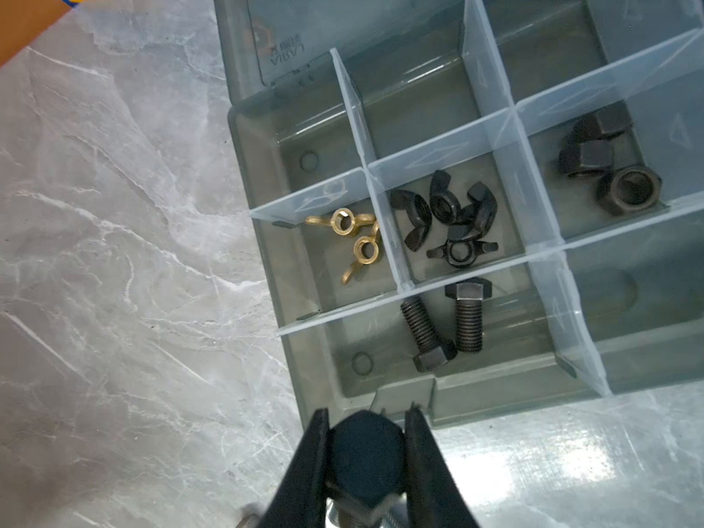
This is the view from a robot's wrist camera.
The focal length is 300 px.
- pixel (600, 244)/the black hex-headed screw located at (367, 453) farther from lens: pixel (600, 244)
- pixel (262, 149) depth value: 0.212 meters
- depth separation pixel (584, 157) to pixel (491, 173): 0.036 meters
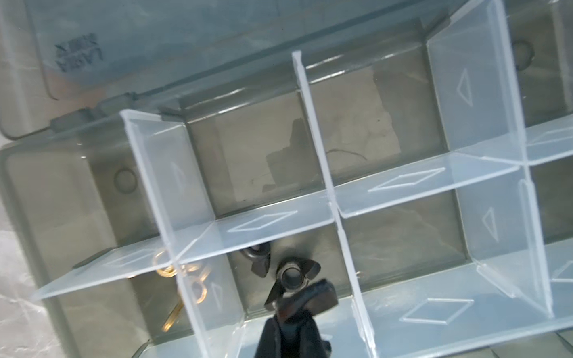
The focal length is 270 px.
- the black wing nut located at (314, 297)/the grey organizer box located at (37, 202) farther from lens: the grey organizer box
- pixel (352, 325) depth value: 0.144 meters
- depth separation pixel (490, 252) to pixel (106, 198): 0.036 meters
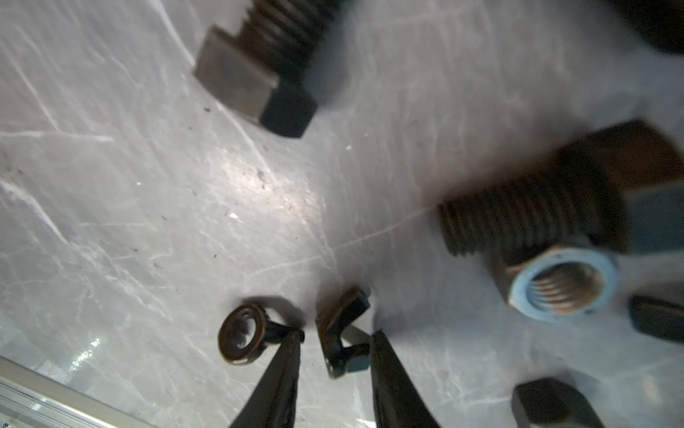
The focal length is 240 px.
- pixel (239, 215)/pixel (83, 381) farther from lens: pixel (83, 381)
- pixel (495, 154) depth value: 0.063 meters
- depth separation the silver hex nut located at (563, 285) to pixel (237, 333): 0.037 meters
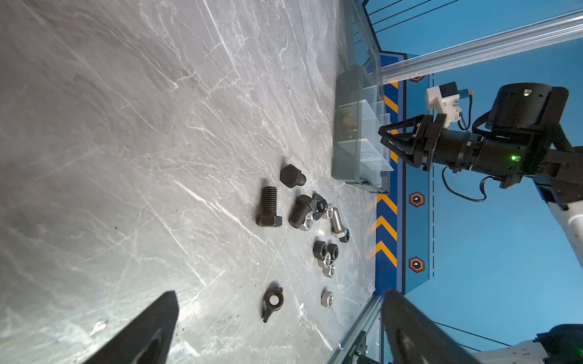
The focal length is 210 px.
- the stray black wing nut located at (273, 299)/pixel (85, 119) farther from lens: the stray black wing nut located at (273, 299)
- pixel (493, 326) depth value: 0.608 meters
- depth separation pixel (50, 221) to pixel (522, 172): 0.227 meters
